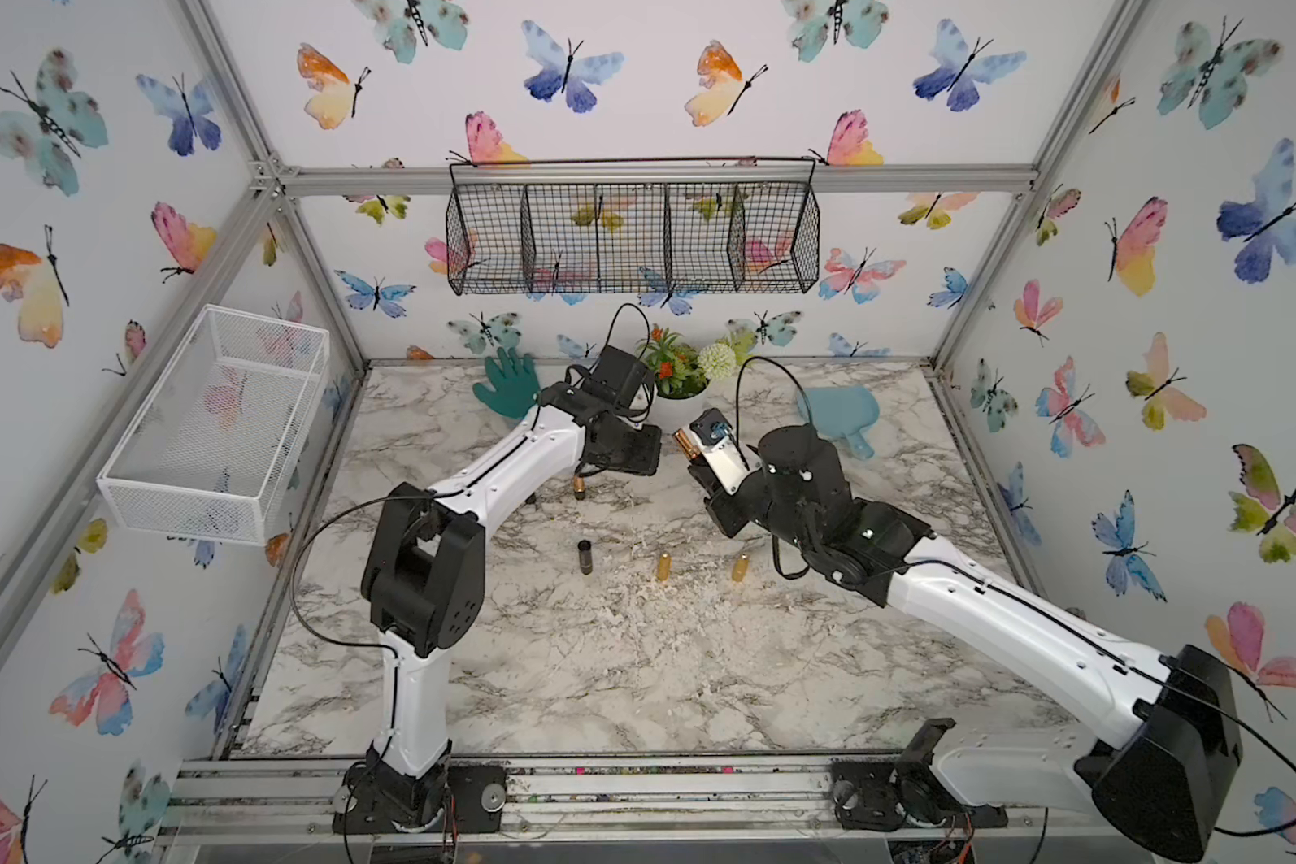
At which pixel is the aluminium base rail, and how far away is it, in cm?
(212, 797), 76.3 cm
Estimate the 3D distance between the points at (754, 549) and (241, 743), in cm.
76.4
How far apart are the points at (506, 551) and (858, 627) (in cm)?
54.1
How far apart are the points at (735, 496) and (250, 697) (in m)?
0.73
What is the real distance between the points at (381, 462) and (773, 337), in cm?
78.7
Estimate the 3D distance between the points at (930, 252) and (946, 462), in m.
0.37
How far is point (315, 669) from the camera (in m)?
0.86
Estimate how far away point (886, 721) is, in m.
0.81
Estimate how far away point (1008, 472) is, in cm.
106.6
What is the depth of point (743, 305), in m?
1.19
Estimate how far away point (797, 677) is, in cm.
85.3
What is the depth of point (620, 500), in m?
1.03
